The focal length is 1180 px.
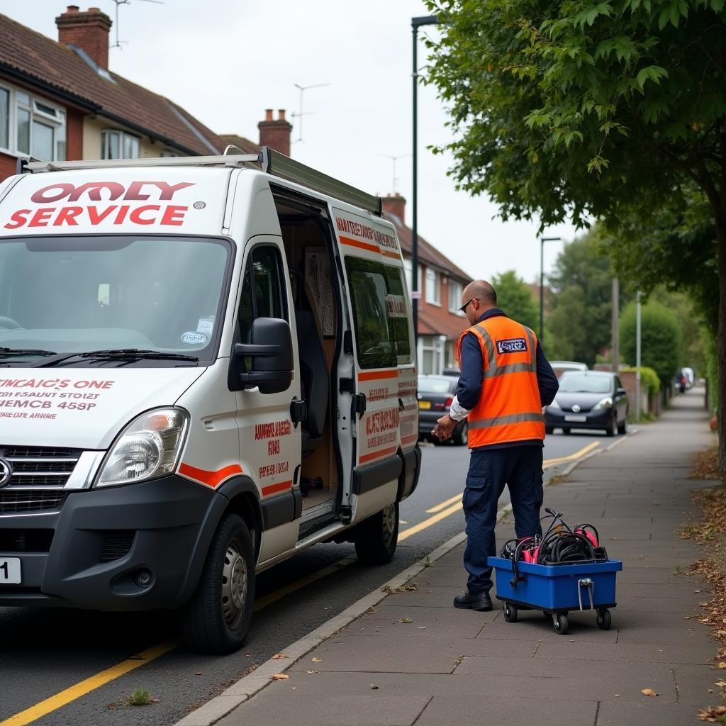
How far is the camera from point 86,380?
578 cm

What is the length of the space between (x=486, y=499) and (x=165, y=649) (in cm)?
215

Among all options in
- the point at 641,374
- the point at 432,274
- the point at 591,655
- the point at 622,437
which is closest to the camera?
the point at 591,655

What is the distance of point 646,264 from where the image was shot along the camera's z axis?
20375 mm

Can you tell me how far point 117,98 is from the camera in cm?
3161

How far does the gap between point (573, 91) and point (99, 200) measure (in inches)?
178

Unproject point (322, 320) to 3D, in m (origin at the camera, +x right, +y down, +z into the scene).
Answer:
(-0.30, -0.31, 8.54)

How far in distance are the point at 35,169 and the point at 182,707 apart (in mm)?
3611

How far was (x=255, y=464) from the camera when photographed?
21.0 feet

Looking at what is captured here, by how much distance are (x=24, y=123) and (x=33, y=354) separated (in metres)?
20.3

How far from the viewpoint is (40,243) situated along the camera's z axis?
6668mm

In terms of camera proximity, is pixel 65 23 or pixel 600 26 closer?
pixel 600 26

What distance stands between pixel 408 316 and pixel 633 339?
47.6 metres

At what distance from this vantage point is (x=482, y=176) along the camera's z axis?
48.1 feet

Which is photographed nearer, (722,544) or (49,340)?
(49,340)

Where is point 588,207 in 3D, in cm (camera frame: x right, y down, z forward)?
(269, -185, 1398)

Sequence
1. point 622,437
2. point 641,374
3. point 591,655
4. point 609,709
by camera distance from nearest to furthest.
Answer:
point 609,709
point 591,655
point 622,437
point 641,374

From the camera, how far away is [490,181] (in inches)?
546

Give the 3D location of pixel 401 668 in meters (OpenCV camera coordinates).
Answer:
(0.19, 1.49, 5.75)

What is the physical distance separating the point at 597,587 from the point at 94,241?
133 inches

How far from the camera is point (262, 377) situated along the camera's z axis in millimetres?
6141

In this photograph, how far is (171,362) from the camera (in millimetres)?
5945

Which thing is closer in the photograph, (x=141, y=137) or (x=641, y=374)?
(x=141, y=137)
